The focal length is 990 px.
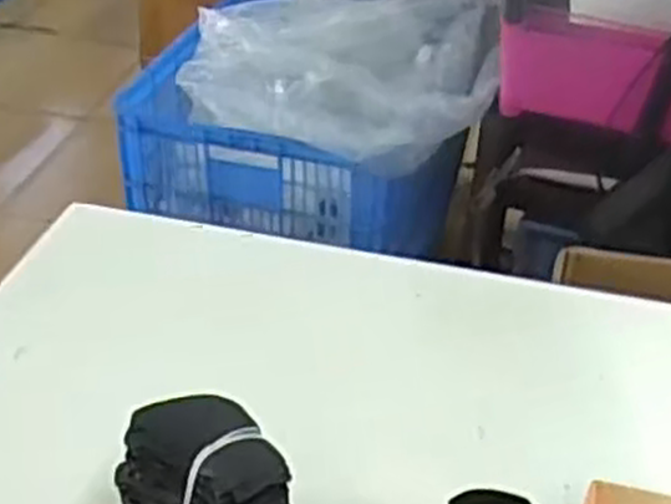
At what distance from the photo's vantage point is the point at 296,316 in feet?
2.276

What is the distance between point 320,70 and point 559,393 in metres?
0.766

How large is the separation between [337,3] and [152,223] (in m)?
0.870

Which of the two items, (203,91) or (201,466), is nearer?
(201,466)

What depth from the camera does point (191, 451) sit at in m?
0.481

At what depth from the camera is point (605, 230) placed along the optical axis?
1.297 m

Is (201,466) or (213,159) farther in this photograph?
(213,159)

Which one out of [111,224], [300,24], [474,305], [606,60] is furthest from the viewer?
[300,24]

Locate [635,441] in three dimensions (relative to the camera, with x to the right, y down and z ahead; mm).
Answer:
(184, 116, 607)

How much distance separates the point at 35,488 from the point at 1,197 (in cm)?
191.5

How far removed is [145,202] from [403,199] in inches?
14.64

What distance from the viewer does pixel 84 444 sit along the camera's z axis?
570 mm

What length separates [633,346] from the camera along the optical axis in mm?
636

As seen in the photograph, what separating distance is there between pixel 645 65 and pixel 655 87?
0.030m

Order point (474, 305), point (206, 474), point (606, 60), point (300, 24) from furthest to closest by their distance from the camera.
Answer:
point (300, 24) → point (606, 60) → point (474, 305) → point (206, 474)

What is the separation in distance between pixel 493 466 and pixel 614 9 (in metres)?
0.875

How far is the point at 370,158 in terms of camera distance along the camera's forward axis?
1284 mm

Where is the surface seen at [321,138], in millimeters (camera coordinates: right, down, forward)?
(-18, -146, 1292)

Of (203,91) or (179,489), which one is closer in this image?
(179,489)

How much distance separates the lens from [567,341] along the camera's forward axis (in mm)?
640

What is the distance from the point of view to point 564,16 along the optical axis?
136.1cm

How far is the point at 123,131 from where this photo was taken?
1.407 metres

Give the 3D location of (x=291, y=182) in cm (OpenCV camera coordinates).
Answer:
(-5.9, -9.4, 134.4)
